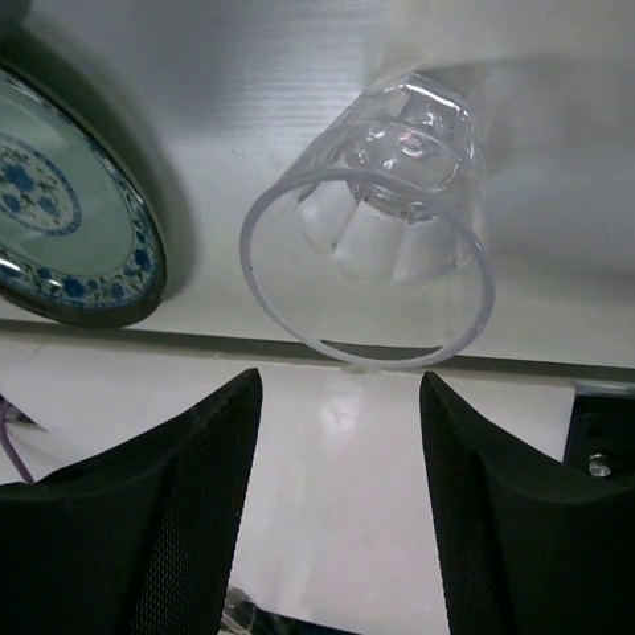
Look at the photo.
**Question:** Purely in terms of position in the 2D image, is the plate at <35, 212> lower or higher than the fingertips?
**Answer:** higher

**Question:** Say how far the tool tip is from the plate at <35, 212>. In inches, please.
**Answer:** 7.4

